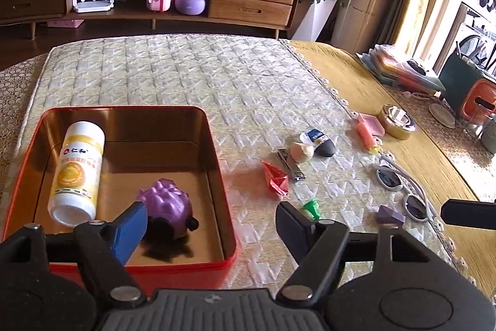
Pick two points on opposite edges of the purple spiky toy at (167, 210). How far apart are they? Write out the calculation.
Actual span ≈ 5.2 cm
Edge pixels: (154, 182), (181, 237)
Span in pixels = √((181 − 154)² + (237 − 182)²) = 61 px
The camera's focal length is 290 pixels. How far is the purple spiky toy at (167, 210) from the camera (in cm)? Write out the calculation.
Depth = focal length × actual span / span in pixels = 290 × 5.2 / 61 = 24.7 cm
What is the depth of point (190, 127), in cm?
33.5
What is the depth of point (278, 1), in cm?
156.8
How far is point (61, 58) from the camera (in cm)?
46.2
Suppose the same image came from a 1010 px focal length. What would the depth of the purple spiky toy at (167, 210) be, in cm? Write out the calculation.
Depth = focal length × actual span / span in pixels = 1010 × 5.2 / 61 = 86.1 cm
